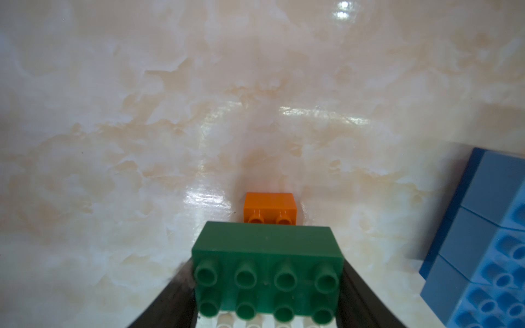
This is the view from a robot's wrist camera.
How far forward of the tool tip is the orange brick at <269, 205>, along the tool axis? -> around 0.9 inches
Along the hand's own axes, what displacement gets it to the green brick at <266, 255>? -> 0.0 inches right, then 1.1 inches up, then 0.6 inches back
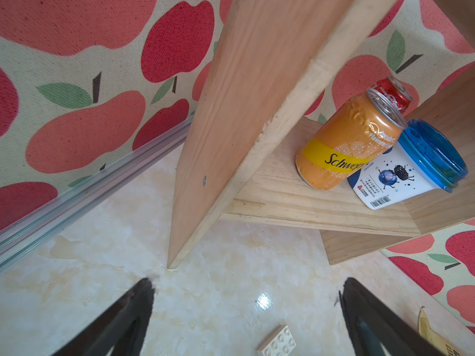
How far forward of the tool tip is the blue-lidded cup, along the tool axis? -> around 6.6 inches
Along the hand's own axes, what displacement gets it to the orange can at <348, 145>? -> 4.1 inches right, then 0.7 inches up, then 5.5 inches forward
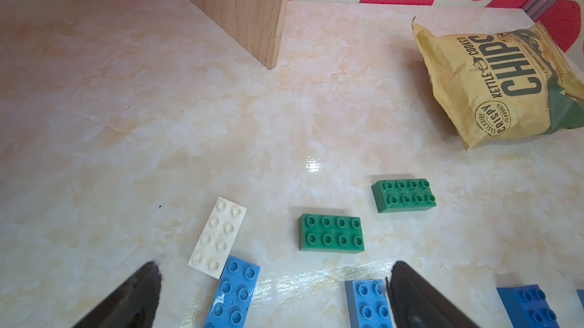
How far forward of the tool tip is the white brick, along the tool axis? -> around 4.0 inches
